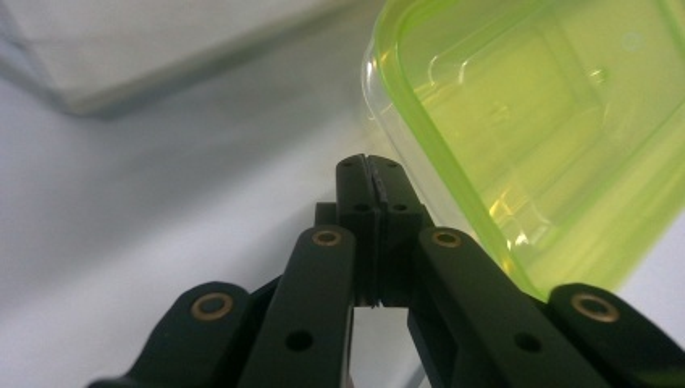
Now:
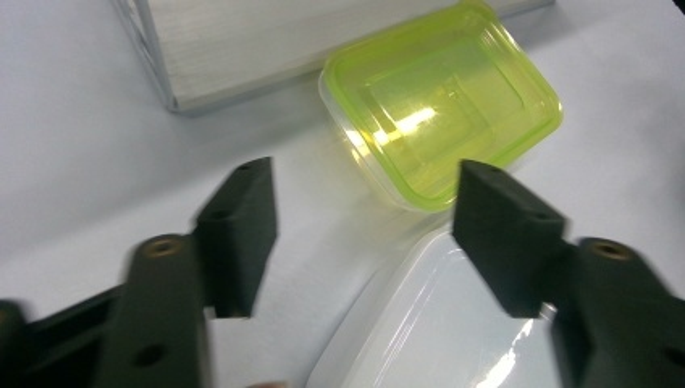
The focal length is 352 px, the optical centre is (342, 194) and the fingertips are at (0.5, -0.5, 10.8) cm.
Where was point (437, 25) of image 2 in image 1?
out of view
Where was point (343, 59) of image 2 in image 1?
[411, 14]
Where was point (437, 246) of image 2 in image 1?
out of view
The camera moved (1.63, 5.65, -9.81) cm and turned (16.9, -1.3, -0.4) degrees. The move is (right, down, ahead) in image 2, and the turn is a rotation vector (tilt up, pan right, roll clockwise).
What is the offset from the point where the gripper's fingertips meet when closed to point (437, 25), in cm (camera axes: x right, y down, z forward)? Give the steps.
In image 1: out of view, so can't triangulate
Depth: about 23.2 cm
Right of the camera = (x - centre x) * depth / focal length = (437 - 342) * 23.2 / 352 = 6.3 cm
Down from the camera = (y - centre y) * depth / focal length = (25 - 194) * 23.2 / 352 = -11.1 cm
Offset = (right, down, depth) - fingertips = (6.3, -11.1, 23.2) - (0.5, -0.5, 10.8) = (5.8, -10.6, 12.4) cm
If I closed now, would that point be between the fingertips? no
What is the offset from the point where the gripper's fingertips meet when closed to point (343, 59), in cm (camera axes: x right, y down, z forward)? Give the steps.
In image 1: (411, 14)
Lens distortion: small
With the camera's turn undone = (411, 14) rotated by (-16.9, 1.3, 0.4) degrees = (413, 131)
Disparity in y = 131 - 59 = 72 px
Pixels from centre = 131 - 194 = -63 px
Depth = (focal length * move down - pixels from centre * move ahead) / disparity = (352 * 5.65 - (-63) * (-9.81)) / 72 = (1988.8 - 618.03) / 72 = 1370.77 / 72 = 19.0 cm
Right of the camera = (x - centre x) * depth / focal length = (343 - 342) * 19.0 / 352 = 0.1 cm
Down from the camera = (y - centre y) * depth / focal length = (59 - 194) * 19.0 / 352 = -7.3 cm
Offset = (right, down, depth) - fingertips = (0.1, -7.3, 19.0) - (0.5, -0.5, 10.8) = (-0.4, -6.8, 8.2) cm
If I closed now, would that point be between the fingertips? no
